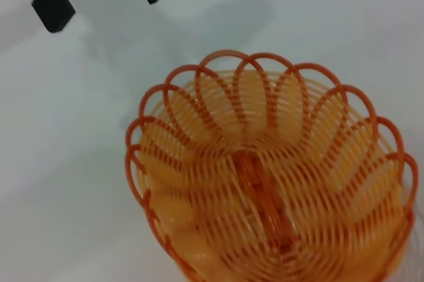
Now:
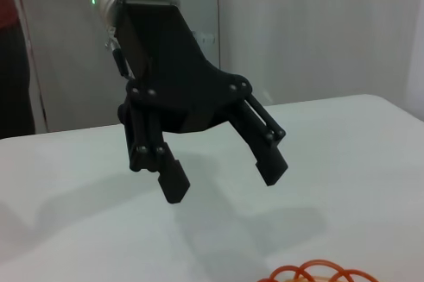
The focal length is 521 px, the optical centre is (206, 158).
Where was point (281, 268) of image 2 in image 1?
[177, 70]
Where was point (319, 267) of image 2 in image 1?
[236, 66]
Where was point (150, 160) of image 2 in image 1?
moved
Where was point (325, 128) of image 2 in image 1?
out of view
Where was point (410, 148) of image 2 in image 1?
out of view
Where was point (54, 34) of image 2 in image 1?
out of view
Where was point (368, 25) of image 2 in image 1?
out of view
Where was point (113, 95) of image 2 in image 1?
out of view
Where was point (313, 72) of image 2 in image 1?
out of view
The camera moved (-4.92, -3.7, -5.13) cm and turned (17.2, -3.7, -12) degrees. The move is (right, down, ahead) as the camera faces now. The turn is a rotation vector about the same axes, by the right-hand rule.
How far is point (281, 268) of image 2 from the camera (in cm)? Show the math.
Match in image 1: (177, 70)
Lens distortion: small
With the camera's turn undone = (177, 70) rotated by (-17.2, 3.7, 12) degrees = (213, 226)
Disparity in x = 213 - 281 = -68 px
Pixels from centre = 213 - 206 = 7 px
Depth = (focal length * move right - pixels from centre * move ahead) / disparity = (521 * (-4.92) - 7 * (-5.13)) / (-68) = (-2563.32 - (-35.91)) / (-68) = -2527.41 / (-68) = 37.2 cm
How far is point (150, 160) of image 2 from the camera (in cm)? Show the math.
Match in image 1: it moved, so can't triangulate
Estimated depth ≈ 32.7 cm
